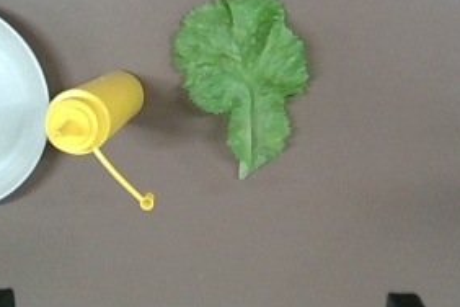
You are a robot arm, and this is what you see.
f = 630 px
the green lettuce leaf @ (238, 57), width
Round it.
approximately 11 cm
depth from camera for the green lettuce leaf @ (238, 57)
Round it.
approximately 57 cm
